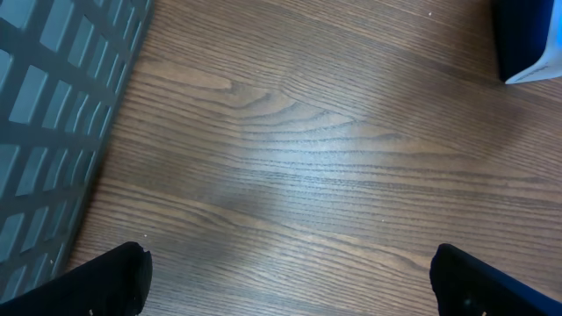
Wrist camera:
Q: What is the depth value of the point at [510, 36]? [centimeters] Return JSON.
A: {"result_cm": 30.5}
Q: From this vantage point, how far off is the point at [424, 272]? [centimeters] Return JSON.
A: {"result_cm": 30.5}
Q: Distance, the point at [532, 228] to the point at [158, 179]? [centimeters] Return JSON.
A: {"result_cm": 41.5}
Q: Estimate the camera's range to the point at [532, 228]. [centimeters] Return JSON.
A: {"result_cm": 32.6}
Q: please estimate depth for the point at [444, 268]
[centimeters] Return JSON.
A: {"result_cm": 8.6}
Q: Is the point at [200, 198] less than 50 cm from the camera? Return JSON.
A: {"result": true}
